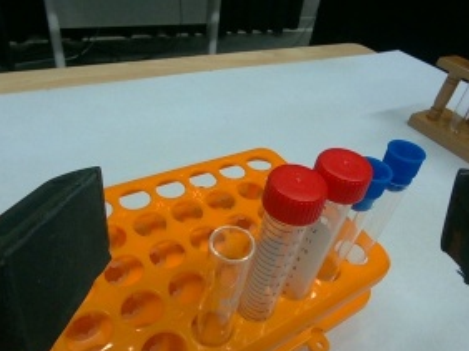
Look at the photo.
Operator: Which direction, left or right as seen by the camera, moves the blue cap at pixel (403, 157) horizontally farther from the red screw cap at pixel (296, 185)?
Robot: right
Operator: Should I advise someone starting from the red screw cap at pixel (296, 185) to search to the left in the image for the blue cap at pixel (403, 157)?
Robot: no
